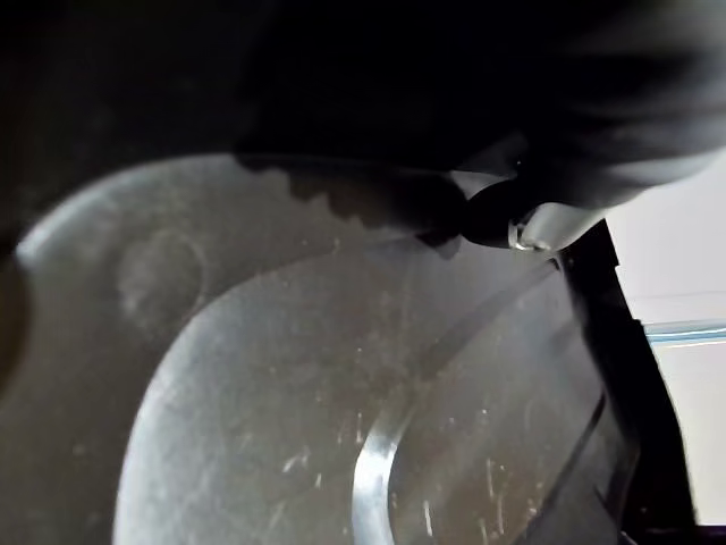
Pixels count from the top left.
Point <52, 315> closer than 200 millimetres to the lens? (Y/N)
Y.

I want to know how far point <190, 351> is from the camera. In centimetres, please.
9

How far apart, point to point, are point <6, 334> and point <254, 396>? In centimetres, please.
6

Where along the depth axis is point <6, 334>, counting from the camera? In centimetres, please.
8

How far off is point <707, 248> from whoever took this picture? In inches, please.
21

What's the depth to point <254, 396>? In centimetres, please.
8

